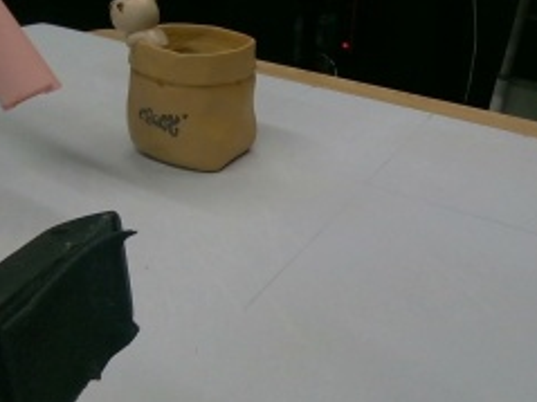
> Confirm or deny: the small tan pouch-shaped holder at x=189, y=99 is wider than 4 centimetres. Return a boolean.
true
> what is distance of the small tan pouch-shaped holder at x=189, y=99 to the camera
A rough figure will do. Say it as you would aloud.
twenty-nine centimetres
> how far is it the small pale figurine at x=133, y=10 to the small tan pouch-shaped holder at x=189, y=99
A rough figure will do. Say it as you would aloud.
six centimetres
